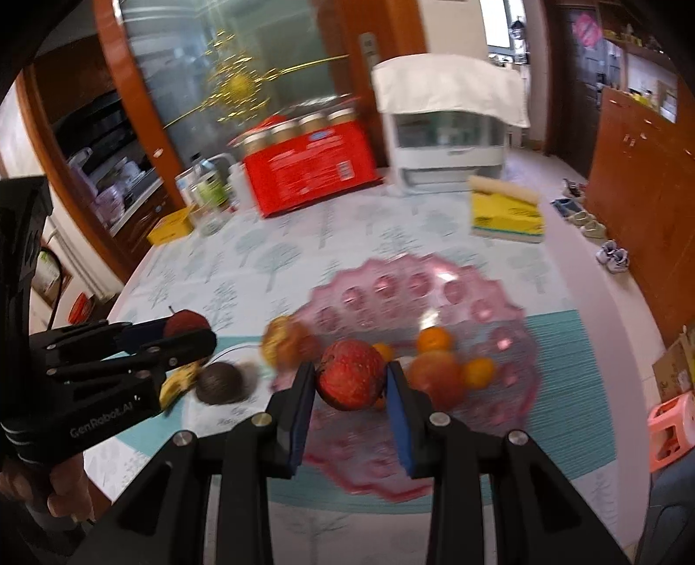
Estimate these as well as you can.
(1) What's the z-distance of the spot at pixel x=425, y=488 from the camera? (Unit: cm)
Solution: The camera is 15.8 centimeters from the spot at pixel x=425, y=488.
(2) what is distance of the spot at pixel x=328, y=508 to the camera
(Unit: cm)
Solution: The camera is 20.7 centimeters from the spot at pixel x=328, y=508.
(3) Does the spot at pixel x=284, y=459 fall at a range of less than 12 centimeters from the camera? Yes or no?
Solution: Yes.
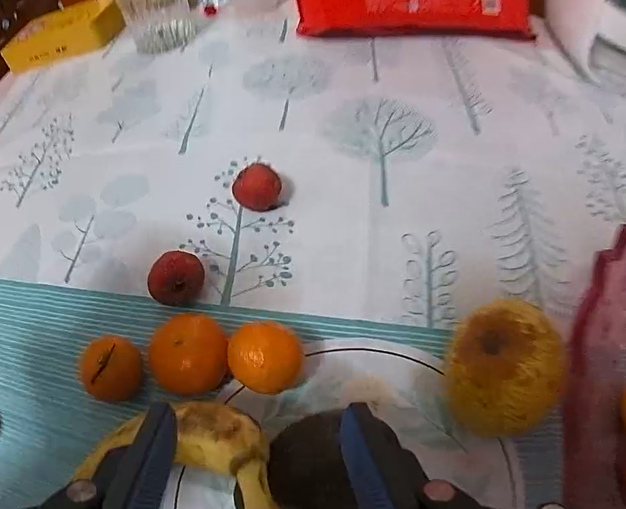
(4) What's the z-distance of the spot at pixel x=90, y=219 from the camera? (Unit: cm)
Solution: The camera is 29.3 centimeters from the spot at pixel x=90, y=219.
(5) what is distance of the spot at pixel x=5, y=97 to the camera
(Unit: cm)
Solution: The camera is 43.1 centimeters from the spot at pixel x=5, y=97.
(6) Does the spot at pixel x=499, y=154 fall at a range of less than 65 centimeters from the camera? Yes or no?
Solution: Yes.
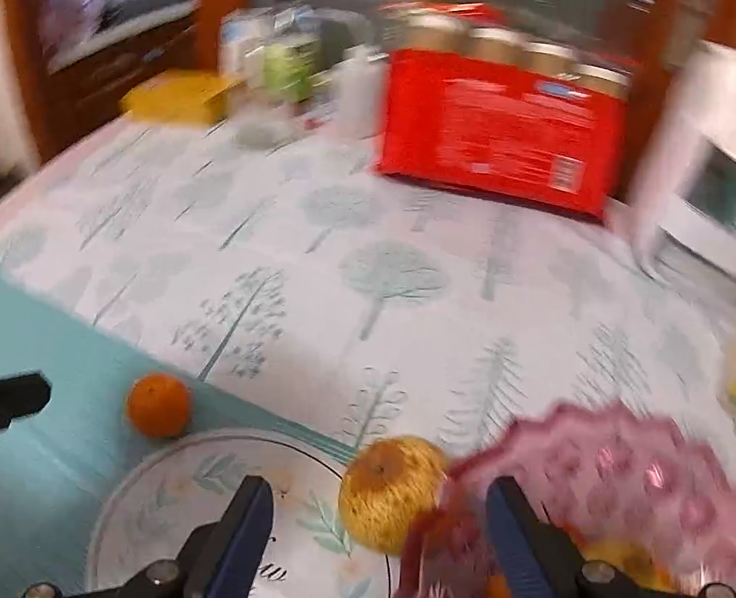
(7) What's the z-distance of the spot at pixel x=46, y=198 from the camera? (Unit: cm)
Solution: The camera is 47.3 centimeters from the spot at pixel x=46, y=198.
(8) what is distance of the spot at pixel x=301, y=325 to the camera
(Unit: cm)
Solution: The camera is 35.8 centimeters from the spot at pixel x=301, y=325.
(9) Does the spot at pixel x=157, y=83 fall at a range of less than 120 centimeters from the camera? Yes or no?
Solution: Yes.
